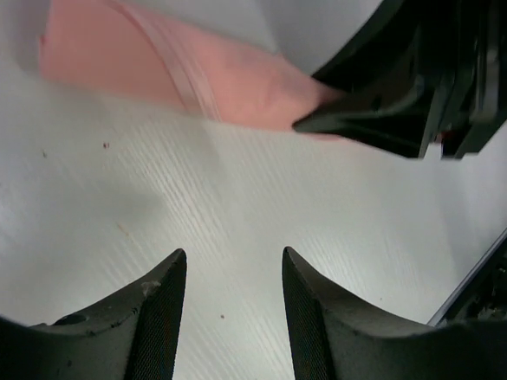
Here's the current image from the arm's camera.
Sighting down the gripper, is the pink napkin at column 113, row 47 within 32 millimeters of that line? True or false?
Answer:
false
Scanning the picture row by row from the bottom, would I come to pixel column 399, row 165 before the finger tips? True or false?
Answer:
false
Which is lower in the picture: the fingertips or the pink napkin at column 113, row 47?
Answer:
the fingertips
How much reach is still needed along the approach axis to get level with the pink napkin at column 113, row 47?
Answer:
78 millimeters
